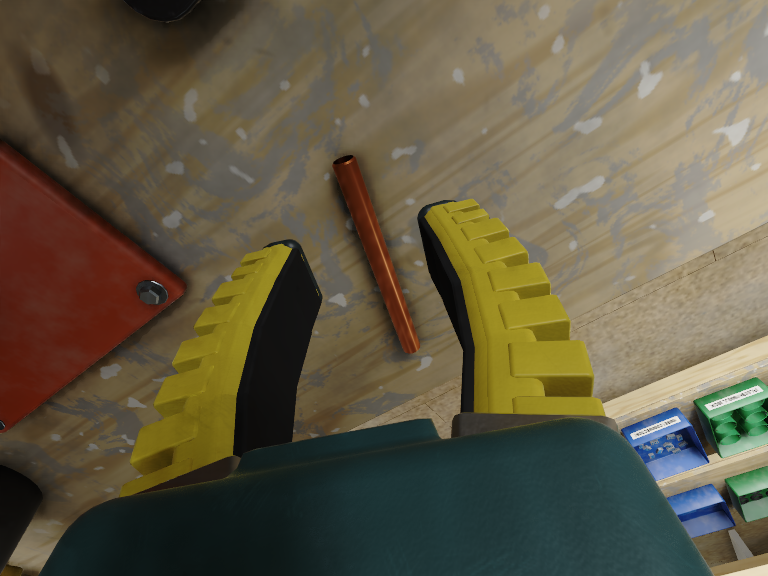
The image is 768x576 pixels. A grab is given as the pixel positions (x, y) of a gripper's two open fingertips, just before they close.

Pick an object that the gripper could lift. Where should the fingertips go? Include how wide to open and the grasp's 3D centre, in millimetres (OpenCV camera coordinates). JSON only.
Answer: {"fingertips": [[358, 272], [408, 258]], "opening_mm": 37, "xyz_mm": [0, -16, 273]}

